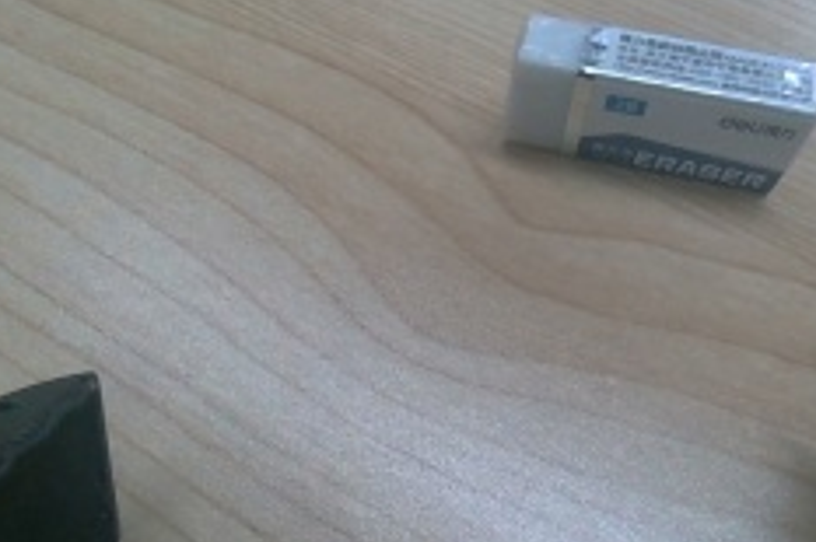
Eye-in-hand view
The small boxy eraser near column 632, row 99 gets reached by a sideways scan starting at the image centre if the scan goes which way, left or right?

Right

Which half of the photo would you search to find the small boxy eraser near column 632, row 99, right or left?

Right

